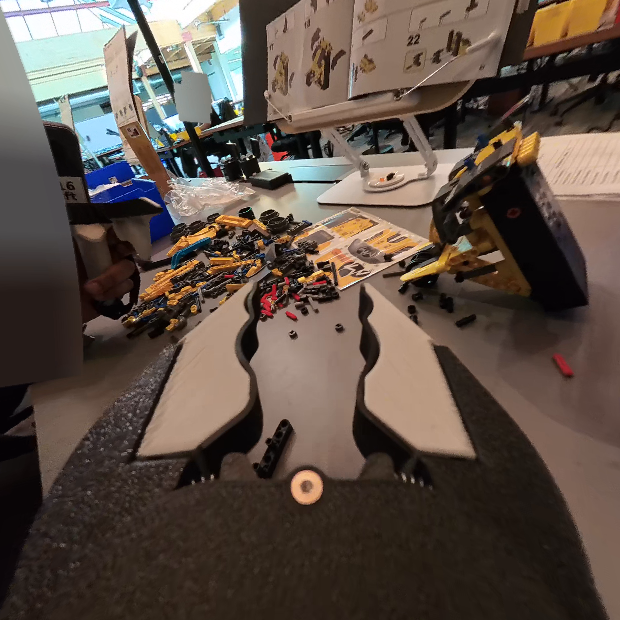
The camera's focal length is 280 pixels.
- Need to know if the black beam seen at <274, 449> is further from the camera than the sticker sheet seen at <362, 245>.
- No
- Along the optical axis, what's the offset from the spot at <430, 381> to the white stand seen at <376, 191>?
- Around 15.6 inches
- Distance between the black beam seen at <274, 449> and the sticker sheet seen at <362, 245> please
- Around 10.6 inches
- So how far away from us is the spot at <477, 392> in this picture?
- Around 3.0 inches
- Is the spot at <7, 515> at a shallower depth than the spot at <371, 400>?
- No
